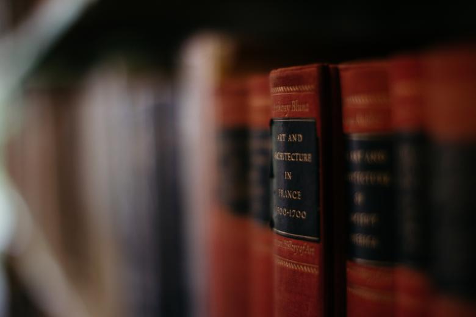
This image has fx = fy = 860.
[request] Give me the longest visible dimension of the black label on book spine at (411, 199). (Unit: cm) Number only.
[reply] 8.3
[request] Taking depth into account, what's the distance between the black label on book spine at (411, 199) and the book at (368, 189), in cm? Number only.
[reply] 2.9
